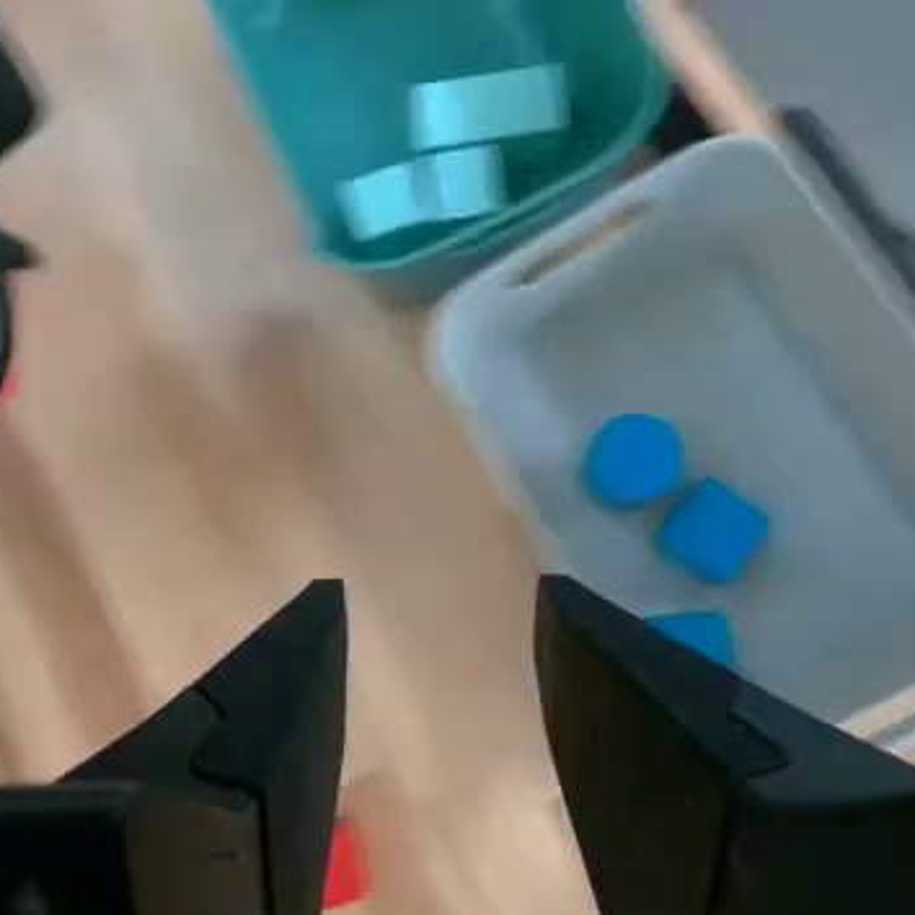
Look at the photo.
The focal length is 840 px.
With the gripper camera view in mind, would the small blue block at (712, 533) be wider than 0.047 m? Return a boolean.
Answer: false
With the white bin at (701, 308) as the fixed target, is the small blue block at (712, 533) moved down or up in the image?
Answer: up
